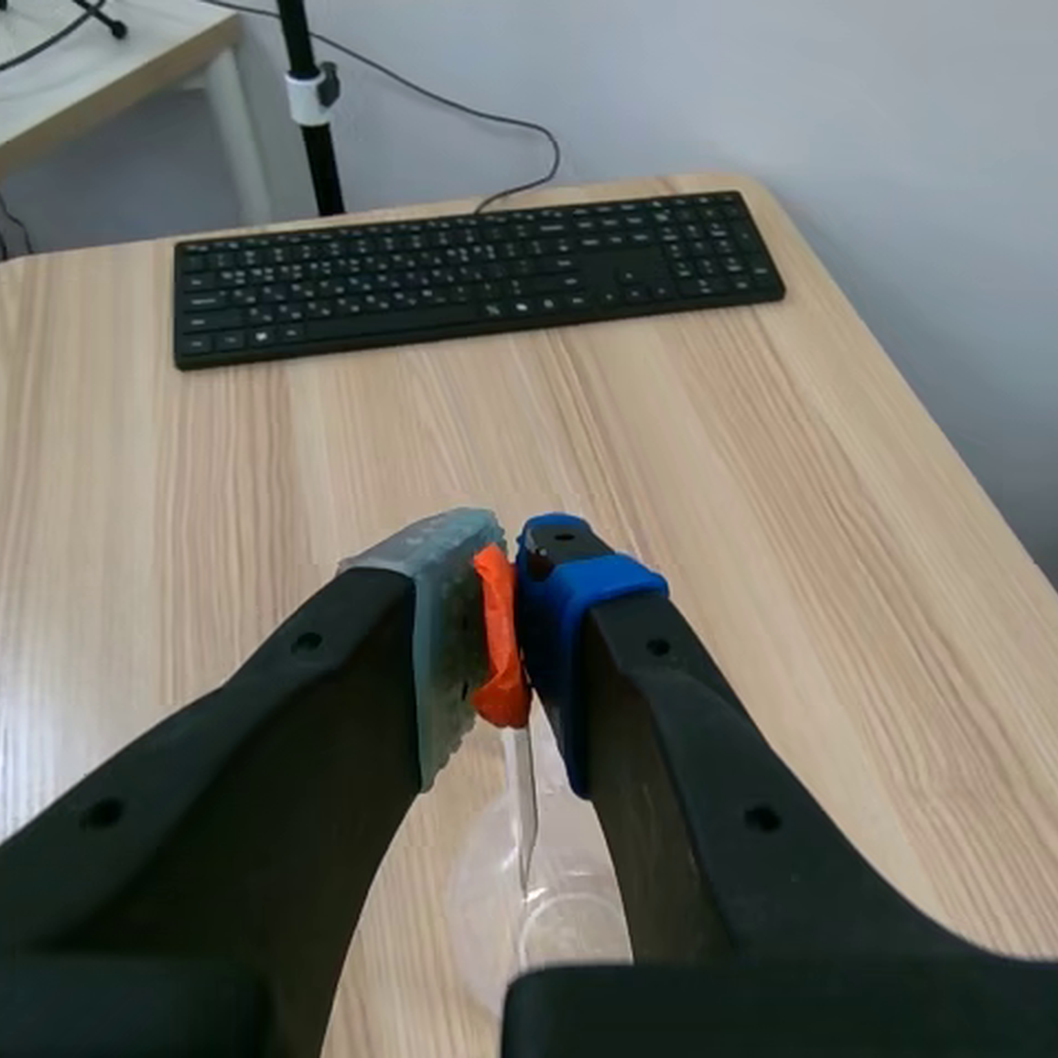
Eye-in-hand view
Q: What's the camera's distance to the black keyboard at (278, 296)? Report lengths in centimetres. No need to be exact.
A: 57 centimetres
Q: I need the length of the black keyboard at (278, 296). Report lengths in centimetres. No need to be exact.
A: 41 centimetres
